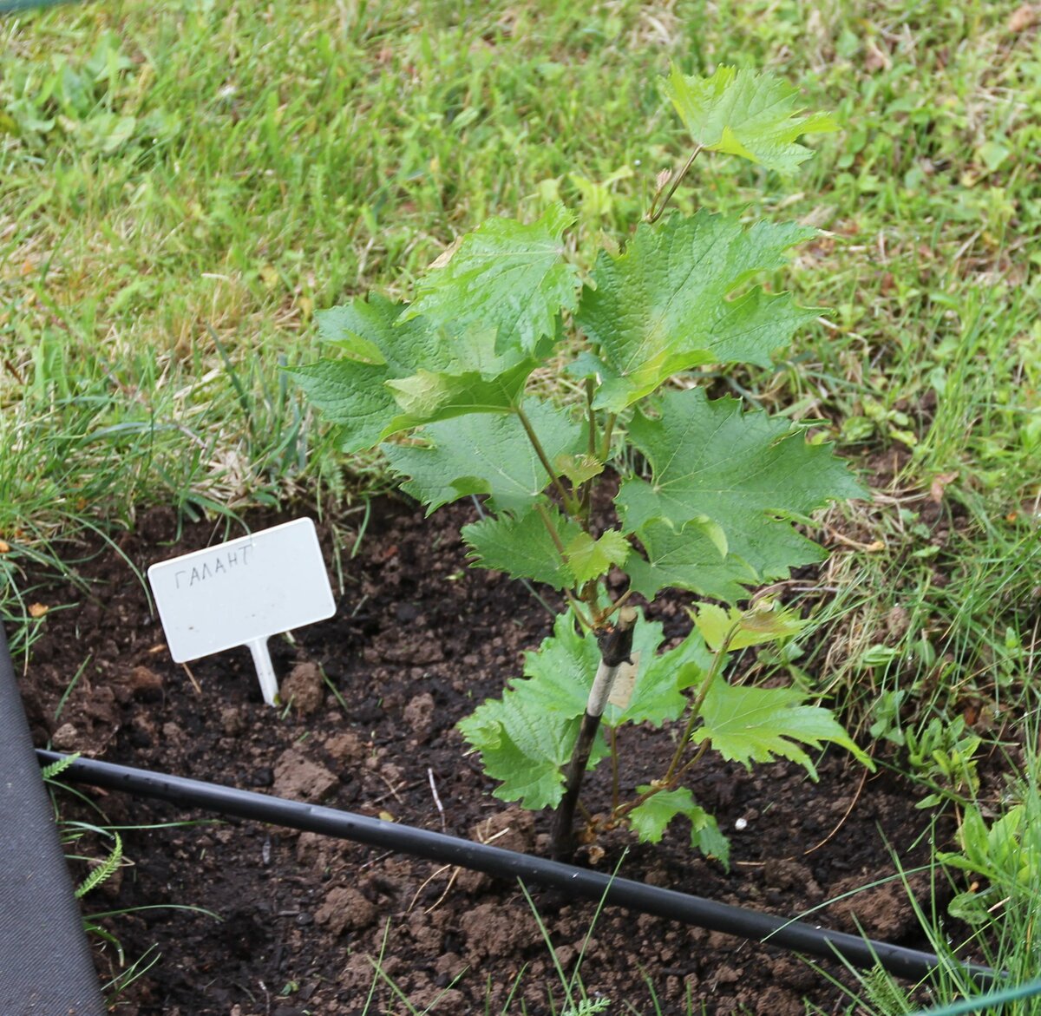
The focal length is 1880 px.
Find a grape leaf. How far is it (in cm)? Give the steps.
Position in the image: (407, 373)
Opposite edges: (291, 370), (530, 373)
Size in pixels = sqrt((530 - 291)^2 + (373 - 370)^2) = 239 px
Physical size: about 12.3 cm
Distance from the camera = focal length * physical size / size in pixels = 1880 * 12.3 / 239 = 96.8 cm
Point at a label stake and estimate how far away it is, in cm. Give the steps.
Position in the image: (244, 595)
Opposite edges: (162, 623), (324, 568)
Size in pixels = sqrt((324 - 162)^2 + (623 - 568)^2) = 171 px
Physical size: about 11.2 cm
Distance from the camera = focal length * physical size / size in pixels = 1880 * 11.2 / 171 = 123.1 cm
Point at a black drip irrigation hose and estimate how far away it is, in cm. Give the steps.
Position in the image: (517, 866)
Opposite edges: (43, 757), (998, 975)
Size in pixels = sqrt((998 - 43)^2 + (975 - 757)^2) = 980 px
Physical size: about 58.2 cm
Distance from the camera = focal length * physical size / size in pixels = 1880 * 58.2 / 980 = 111.6 cm
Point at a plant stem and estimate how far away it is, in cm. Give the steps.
Position in the image: (590, 728)
Opposite edges: (553, 857), (628, 607)
Size in pixels = sqrt((628 - 553)^2 + (857 - 607)^2) = 261 px
Physical size: about 14.6 cm
Distance from the camera = focal length * physical size / size in pixels = 1880 * 14.6 / 261 = 105.2 cm
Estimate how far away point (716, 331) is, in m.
0.918
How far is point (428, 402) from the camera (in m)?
0.897
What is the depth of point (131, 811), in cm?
119.6
